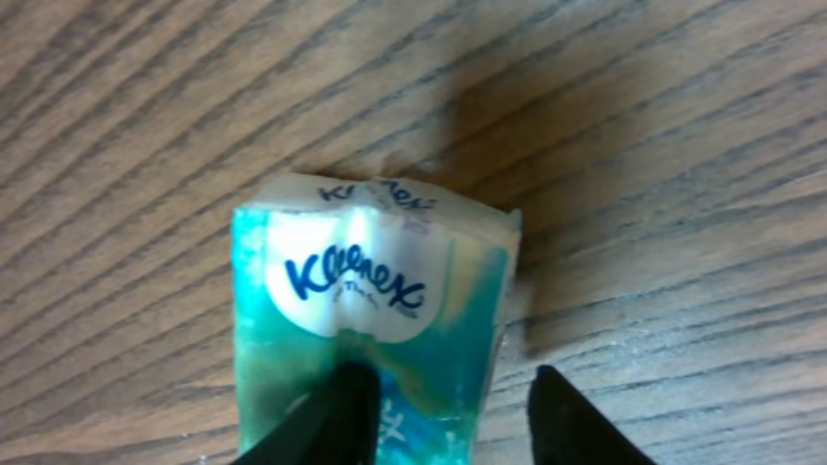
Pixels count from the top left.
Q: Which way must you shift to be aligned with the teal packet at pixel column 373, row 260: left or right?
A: left
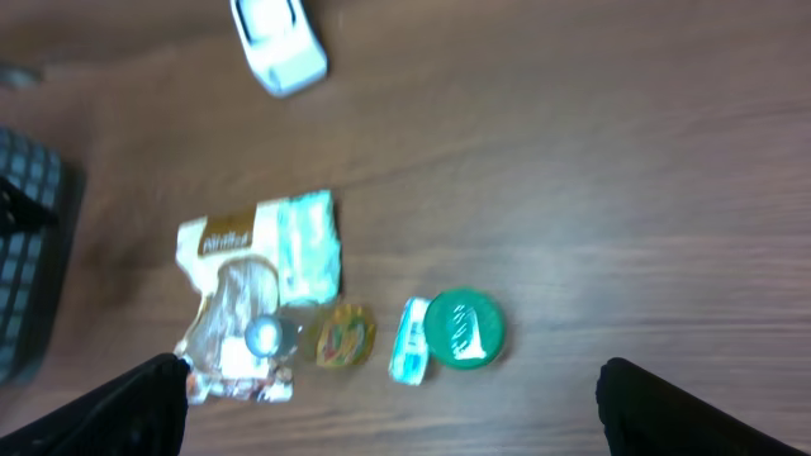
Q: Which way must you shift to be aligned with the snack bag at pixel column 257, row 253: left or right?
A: left
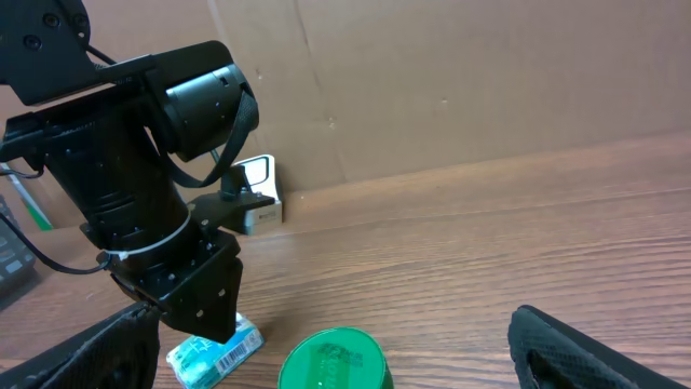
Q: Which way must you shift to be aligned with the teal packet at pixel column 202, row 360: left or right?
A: left
